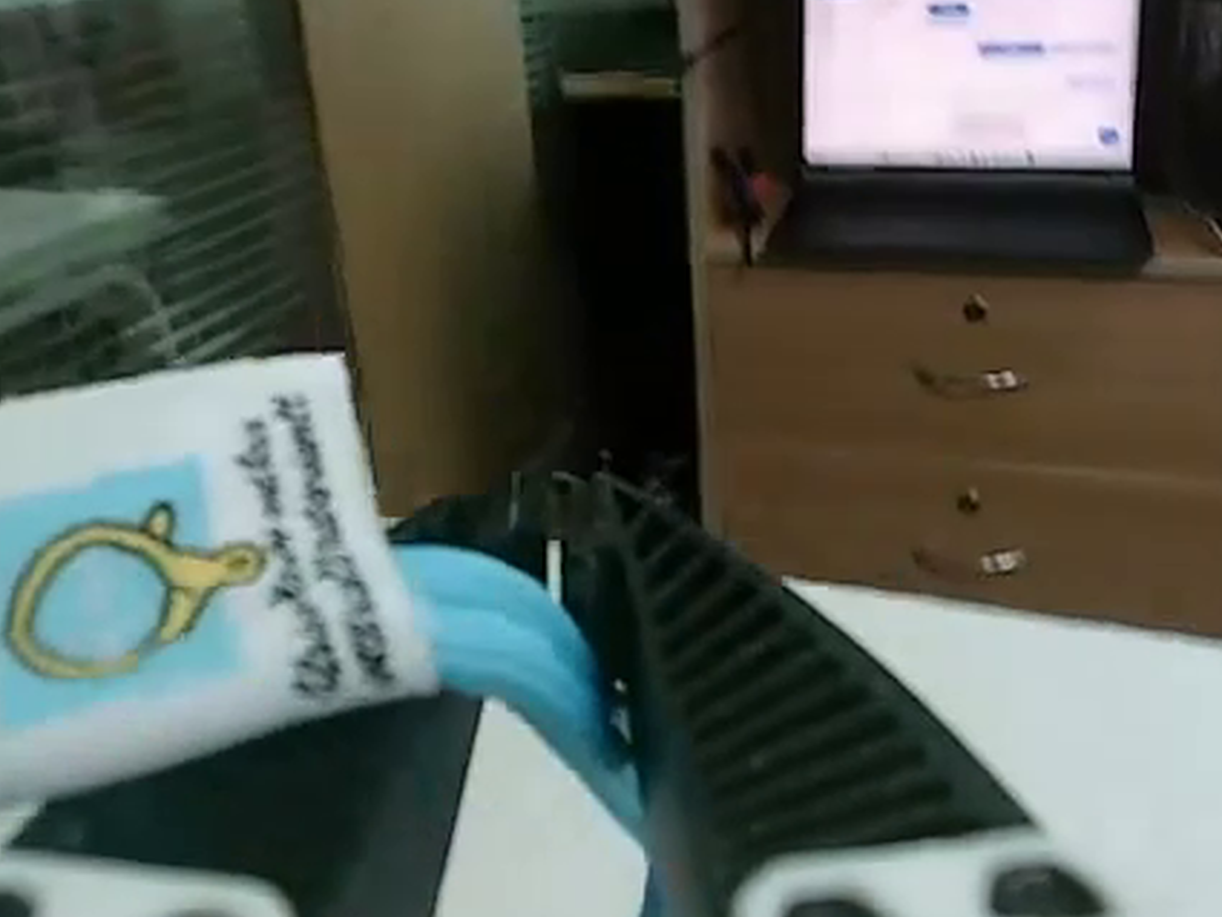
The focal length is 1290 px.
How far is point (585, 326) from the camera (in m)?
1.890
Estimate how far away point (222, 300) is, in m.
1.154
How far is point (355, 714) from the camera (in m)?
0.102
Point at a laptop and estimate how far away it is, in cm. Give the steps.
Location: (964, 79)
Edge pixels: (803, 110), (1134, 110)
Apparent size = 1134 - 803 = 331 px
Actual size ≈ 34.2 cm
Distance from the camera = focal length · actual size / apparent size = 1290 · 34.2 / 331 = 133.3 cm
